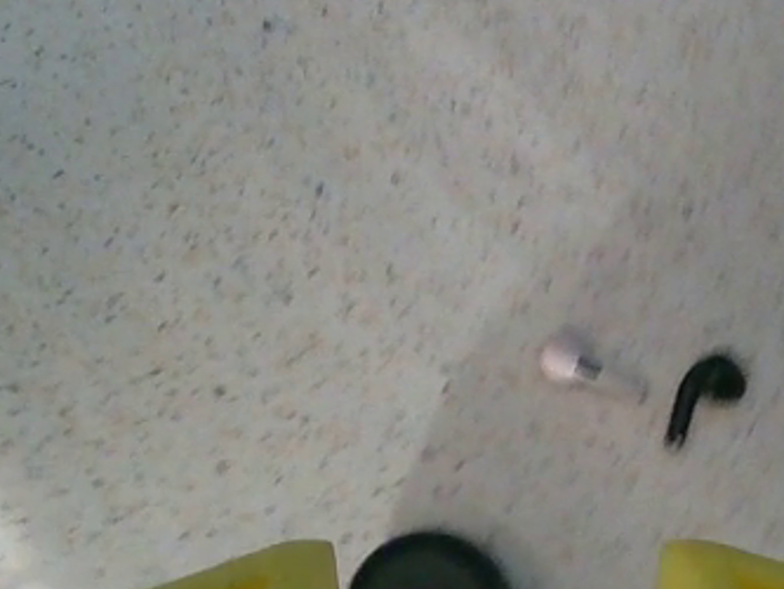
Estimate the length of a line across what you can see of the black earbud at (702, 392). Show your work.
Actual span: about 2.7 cm
Edge pixels: (668, 420), (738, 364)
Apparent span = sqrt((738 - 668)^2 + (420 - 364)^2) = 90 px
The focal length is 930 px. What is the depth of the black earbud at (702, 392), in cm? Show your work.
Depth = focal length * actual span / apparent span = 930 * 2.7 / 90 = 27.9 cm
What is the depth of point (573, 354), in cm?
28.8
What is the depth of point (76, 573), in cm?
27.9
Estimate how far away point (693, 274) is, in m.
0.295
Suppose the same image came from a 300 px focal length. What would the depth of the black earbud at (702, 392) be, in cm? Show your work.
Depth = focal length * actual span / apparent span = 300 * 2.7 / 90 = 9.0 cm
